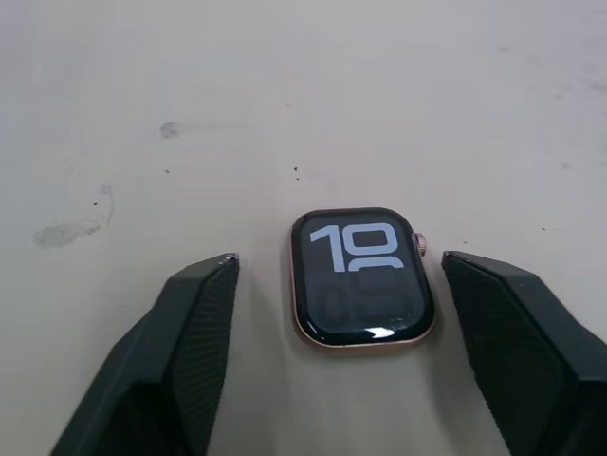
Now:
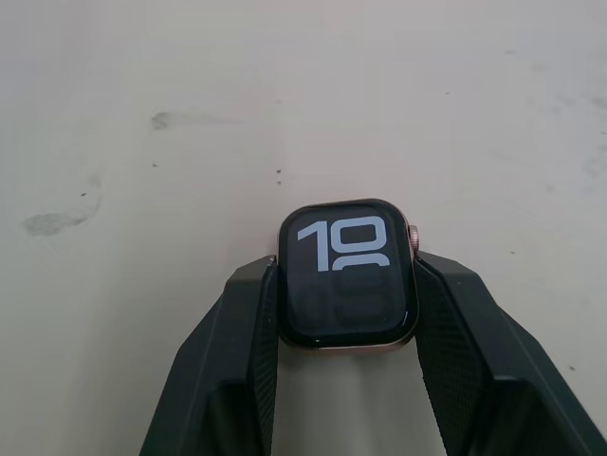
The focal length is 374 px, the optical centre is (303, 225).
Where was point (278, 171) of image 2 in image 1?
[295, 169]
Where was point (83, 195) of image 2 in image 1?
[95, 204]
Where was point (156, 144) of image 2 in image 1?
[166, 152]
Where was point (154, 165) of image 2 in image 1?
[165, 172]
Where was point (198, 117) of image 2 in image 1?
[206, 124]
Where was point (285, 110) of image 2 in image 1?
[292, 113]
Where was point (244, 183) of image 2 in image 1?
[259, 182]
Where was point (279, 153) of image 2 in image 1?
[290, 152]
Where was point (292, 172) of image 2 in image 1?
[306, 169]
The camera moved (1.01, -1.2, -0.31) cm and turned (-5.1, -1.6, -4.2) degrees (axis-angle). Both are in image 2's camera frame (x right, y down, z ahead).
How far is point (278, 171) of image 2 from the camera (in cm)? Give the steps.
Match in image 1: (295, 169)
Lens distortion: small
Without the rotation = (295, 169) rotated by (5.1, 1.6, 4.2) degrees = (311, 134)
Parallax in y = 134 − 171 = -37 px
Pixels from centre = 134 − 225 = -91 px
Depth = (focal length × move down − pixels from centre × move ahead) ÷ parallax = (374 × (-1.2) − (-91) × (-0.31)) ÷ (-37) = (-448.8 − 28.21) ÷ (-37) = -477.01 ÷ (-37) = 12.9 cm
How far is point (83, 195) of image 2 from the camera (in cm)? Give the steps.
Match in image 1: (95, 204)
Lens distortion: small
Without the rotation = (95, 204) rotated by (5.1, 1.6, 4.2) degrees = (110, 156)
Parallax in y = 156 − 195 = -39 px
Pixels from centre = 156 − 225 = -69 px
Depth = (focal length × move down − pixels from centre × move ahead) ÷ parallax = (374 × (-1.2) − (-69) × (-0.31)) ÷ (-39) = (-448.8 − 21.39) ÷ (-39) = -470.19 ÷ (-39) = 12.1 cm
